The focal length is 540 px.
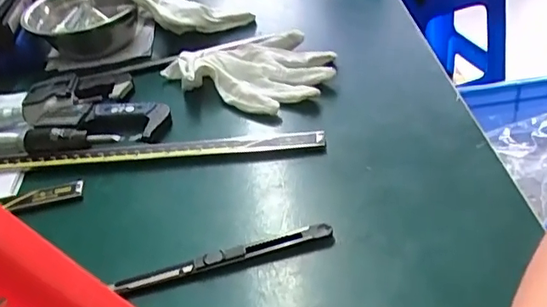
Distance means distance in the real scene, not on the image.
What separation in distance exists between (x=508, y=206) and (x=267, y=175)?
0.161m

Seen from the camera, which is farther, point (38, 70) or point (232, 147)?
point (38, 70)

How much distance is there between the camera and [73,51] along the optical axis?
53.0 cm

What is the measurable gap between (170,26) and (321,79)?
173 mm

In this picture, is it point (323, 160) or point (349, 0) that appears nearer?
point (323, 160)

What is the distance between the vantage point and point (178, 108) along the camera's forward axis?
472mm

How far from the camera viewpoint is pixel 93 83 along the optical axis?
1.605 ft

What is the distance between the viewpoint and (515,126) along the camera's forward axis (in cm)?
74.9

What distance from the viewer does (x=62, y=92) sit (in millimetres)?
460

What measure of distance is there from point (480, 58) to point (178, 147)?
1284 millimetres

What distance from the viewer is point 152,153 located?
16.10 inches

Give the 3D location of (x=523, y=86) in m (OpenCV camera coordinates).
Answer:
(0.370, -0.099, 0.797)

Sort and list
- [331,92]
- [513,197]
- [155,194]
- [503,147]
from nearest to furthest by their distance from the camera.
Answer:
[513,197] < [155,194] < [331,92] < [503,147]

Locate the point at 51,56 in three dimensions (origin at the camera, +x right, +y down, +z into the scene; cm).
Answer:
(-22.8, -10.0, 55.4)

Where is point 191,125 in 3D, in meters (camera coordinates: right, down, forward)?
(-0.070, -0.024, 0.462)

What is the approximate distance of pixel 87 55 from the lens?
534 millimetres

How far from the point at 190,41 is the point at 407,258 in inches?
13.33

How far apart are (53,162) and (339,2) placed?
31.1cm

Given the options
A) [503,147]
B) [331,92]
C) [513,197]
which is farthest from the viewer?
[503,147]

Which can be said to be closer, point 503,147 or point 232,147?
point 232,147

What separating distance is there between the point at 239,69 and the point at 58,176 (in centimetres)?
17.4

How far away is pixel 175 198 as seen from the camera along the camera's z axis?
0.378 metres

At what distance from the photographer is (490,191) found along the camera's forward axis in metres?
0.348
